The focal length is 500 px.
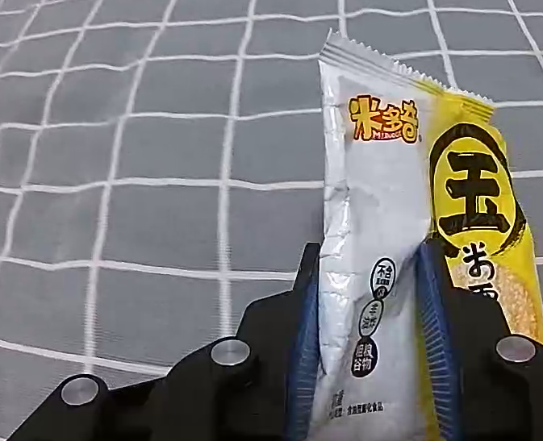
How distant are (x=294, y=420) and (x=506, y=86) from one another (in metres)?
0.188

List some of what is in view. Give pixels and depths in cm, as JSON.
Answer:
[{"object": "grey checked bed", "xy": [133, 17], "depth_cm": 26.1}]

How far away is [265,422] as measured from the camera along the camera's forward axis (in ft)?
0.229

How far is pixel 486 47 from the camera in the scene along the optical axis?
0.713 ft

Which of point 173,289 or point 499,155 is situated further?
point 173,289

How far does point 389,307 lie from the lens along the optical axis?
0.111 m

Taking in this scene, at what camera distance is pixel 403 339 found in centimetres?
11.2

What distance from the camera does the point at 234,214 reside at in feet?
0.611

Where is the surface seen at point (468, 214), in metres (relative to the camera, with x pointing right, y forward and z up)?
(0.051, 0.123, 0.001)

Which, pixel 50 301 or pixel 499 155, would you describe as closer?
pixel 499 155

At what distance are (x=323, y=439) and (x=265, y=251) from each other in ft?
0.277

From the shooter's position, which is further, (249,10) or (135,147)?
(249,10)

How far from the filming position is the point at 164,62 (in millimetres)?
234

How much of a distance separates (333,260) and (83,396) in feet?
0.189

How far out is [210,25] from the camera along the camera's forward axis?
0.248 meters

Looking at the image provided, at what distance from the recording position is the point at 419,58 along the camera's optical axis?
8.58 inches

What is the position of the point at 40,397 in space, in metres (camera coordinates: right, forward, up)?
(-0.082, 0.153, -0.063)

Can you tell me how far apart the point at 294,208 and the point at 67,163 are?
104 millimetres
